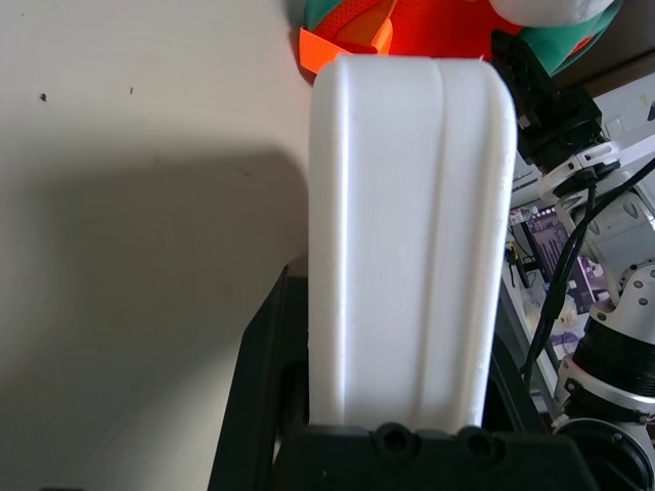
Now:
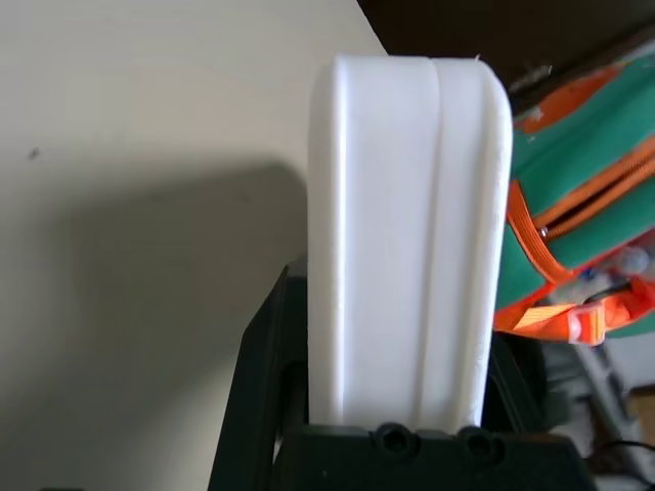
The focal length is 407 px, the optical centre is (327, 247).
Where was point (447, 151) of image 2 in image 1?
moved
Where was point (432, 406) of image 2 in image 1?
moved
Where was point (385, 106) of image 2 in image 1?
moved
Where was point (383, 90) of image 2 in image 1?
moved
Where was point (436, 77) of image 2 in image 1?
on the gripper
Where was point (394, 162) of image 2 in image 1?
moved
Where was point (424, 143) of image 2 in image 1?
moved
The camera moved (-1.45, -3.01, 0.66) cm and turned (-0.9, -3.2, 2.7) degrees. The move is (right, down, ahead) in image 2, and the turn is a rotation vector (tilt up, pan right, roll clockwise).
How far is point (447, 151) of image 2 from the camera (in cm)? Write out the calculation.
In image 1: it moved, so can't triangulate
Estimated depth ≈ 6.1 cm
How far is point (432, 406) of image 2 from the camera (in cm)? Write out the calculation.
In image 1: it moved, so can't triangulate
Estimated depth ≈ 6.9 cm
